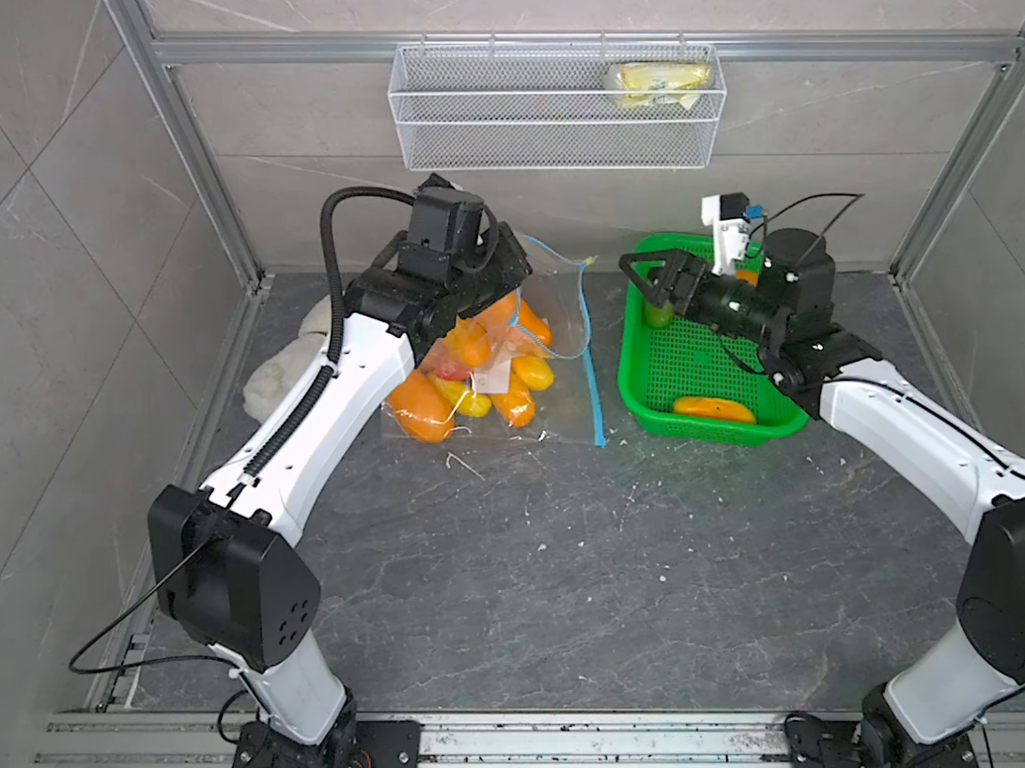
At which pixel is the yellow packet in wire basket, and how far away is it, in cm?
(629, 75), 87.1 cm
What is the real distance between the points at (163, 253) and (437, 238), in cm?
64.0
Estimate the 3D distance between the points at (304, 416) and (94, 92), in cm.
63.1
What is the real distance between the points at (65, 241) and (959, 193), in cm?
128.1
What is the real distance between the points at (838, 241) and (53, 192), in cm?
118.2
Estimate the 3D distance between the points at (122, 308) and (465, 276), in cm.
54.9
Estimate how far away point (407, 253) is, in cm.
61.1
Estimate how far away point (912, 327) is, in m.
1.192
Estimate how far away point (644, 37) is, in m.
0.930
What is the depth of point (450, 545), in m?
0.914
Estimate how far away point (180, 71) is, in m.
0.976
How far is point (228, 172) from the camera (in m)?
1.121
